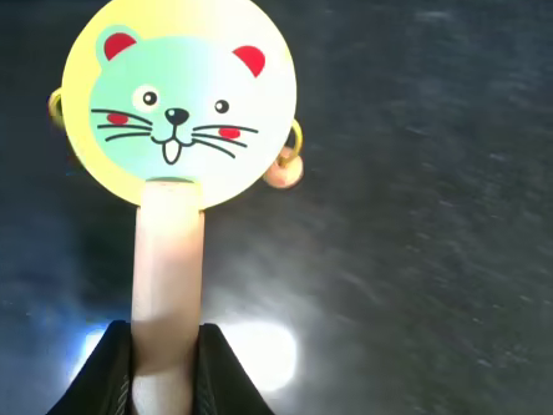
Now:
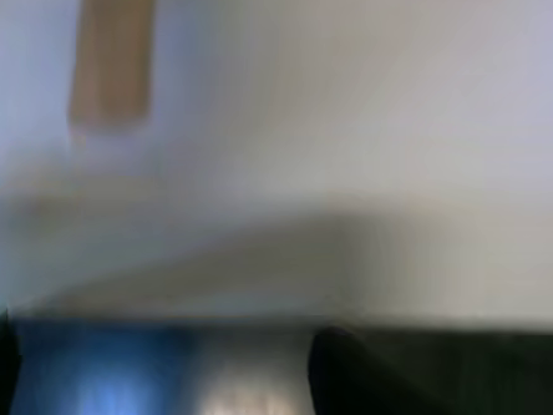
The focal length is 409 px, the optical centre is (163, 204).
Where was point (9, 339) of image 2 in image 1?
on the gripper
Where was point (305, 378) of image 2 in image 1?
on the gripper
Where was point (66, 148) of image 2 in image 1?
out of view
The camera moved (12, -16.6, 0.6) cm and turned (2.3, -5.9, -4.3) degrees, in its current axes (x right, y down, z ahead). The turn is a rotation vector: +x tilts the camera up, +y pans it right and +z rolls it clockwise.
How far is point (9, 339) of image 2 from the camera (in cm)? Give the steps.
Match in image 1: it moves with the camera, so can't triangulate
Depth by eye ~ 8.8 cm
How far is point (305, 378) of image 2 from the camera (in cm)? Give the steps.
Match in image 1: it moves with the camera, so can't triangulate
Depth by eye ~ 9.9 cm
